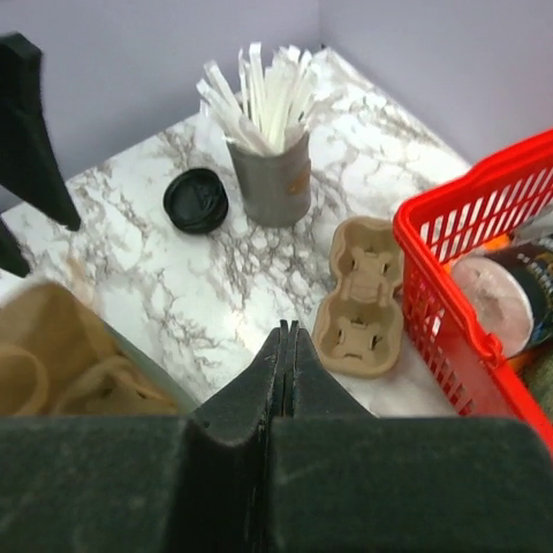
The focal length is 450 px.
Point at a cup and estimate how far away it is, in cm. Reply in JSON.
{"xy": [274, 181], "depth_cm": 59.1}
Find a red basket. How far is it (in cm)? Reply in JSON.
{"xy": [479, 391], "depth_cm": 41.8}
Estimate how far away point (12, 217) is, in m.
0.71
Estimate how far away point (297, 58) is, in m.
0.53
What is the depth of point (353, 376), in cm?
53.5
